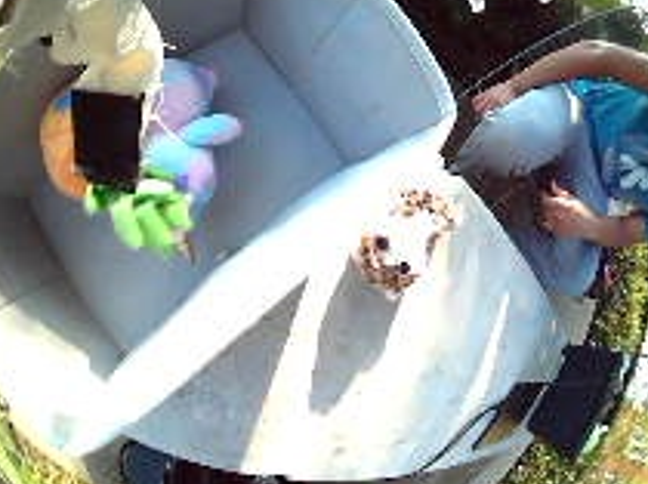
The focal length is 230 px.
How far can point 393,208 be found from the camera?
0.283 m

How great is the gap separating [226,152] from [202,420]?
0.330m

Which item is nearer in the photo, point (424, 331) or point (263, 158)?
point (263, 158)

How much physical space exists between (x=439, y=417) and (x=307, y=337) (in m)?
0.372

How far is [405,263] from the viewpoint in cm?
23.9

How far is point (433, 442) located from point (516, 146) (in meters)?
0.661

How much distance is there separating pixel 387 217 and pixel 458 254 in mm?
159

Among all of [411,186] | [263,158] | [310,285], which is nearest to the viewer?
[263,158]

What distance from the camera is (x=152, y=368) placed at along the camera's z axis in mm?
102

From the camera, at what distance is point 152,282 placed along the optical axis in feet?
0.667

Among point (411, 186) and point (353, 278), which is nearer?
point (353, 278)

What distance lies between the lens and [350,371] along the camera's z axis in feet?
0.954

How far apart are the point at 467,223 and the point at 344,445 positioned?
16.77 inches

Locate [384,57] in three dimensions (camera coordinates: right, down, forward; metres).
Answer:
(0.040, -0.127, 0.129)

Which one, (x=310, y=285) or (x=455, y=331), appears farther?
(x=455, y=331)

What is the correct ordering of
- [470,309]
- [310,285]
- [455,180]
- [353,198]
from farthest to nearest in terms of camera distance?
1. [470,309]
2. [455,180]
3. [310,285]
4. [353,198]

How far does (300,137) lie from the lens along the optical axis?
0.779ft

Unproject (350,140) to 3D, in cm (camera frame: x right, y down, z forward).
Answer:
(2.5, -9.9, 21.5)

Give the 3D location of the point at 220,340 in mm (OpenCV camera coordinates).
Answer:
(-42, 40, 86)

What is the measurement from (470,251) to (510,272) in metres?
0.166

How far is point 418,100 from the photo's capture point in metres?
0.132

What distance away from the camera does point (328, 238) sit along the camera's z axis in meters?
0.100

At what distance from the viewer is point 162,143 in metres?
0.136
